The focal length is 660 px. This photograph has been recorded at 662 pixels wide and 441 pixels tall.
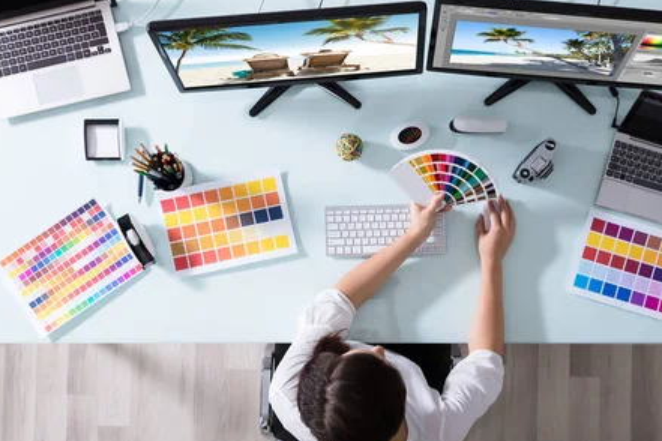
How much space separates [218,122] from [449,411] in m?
0.93

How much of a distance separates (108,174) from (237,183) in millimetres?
341

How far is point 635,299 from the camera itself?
1650mm

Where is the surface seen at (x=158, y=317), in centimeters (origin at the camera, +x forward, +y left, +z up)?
(171, 44, -25)

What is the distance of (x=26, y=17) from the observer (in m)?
1.73

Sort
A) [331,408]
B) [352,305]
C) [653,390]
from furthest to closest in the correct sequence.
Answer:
[653,390] > [352,305] > [331,408]

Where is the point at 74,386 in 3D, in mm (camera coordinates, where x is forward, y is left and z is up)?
(2449, 938, -606)

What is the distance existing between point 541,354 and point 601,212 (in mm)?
878

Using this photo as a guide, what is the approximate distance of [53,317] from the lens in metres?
1.71

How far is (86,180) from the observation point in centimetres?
174

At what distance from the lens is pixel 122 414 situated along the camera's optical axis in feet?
8.00

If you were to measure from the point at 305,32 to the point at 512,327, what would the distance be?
0.89 meters

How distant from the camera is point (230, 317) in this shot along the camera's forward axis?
67.0 inches

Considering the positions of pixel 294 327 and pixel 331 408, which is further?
pixel 294 327

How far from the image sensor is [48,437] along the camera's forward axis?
96.8 inches

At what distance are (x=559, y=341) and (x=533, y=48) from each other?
733 mm

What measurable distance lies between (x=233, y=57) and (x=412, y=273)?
27.1 inches

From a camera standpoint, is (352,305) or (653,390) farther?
(653,390)

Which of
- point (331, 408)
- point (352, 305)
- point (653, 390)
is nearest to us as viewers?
point (331, 408)

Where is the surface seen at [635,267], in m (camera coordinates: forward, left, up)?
(1.66, -0.77, -0.12)

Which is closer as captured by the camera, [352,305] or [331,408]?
[331,408]

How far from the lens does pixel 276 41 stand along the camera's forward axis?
4.64 feet

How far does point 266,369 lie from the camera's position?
1.84m
